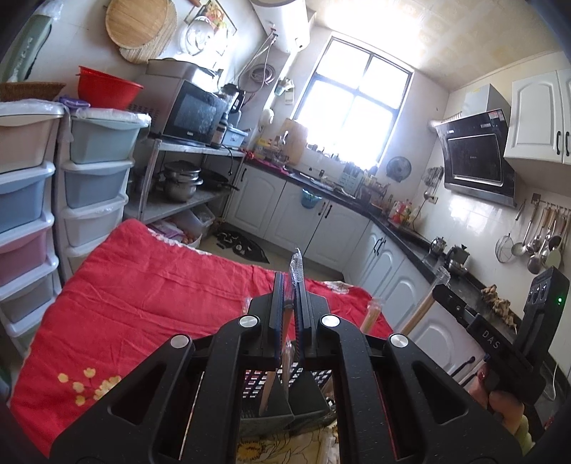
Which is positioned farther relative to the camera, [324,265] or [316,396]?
[324,265]

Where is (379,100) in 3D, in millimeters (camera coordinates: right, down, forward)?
(1147, -1538, 2162)

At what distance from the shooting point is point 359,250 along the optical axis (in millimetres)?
1870

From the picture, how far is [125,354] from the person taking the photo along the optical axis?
21.9 centimetres

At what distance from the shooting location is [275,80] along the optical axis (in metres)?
1.86

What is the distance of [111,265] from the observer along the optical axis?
0.35 m

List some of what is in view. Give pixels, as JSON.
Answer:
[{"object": "clear plastic sleeve", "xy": [295, 266]}]

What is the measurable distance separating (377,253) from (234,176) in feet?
4.45

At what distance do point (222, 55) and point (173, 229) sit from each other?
1.36 m

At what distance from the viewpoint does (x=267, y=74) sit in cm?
176.3

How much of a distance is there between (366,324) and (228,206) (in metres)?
1.90

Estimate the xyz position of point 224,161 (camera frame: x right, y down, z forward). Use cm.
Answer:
(-54.9, -60.7, 189.5)

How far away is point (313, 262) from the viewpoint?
2.08 meters

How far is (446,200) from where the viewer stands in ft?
5.27

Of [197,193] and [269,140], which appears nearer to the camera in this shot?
[197,193]

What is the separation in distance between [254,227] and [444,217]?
69.30 inches

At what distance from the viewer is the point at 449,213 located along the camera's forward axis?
1.51 m

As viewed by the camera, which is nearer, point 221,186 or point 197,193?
point 197,193
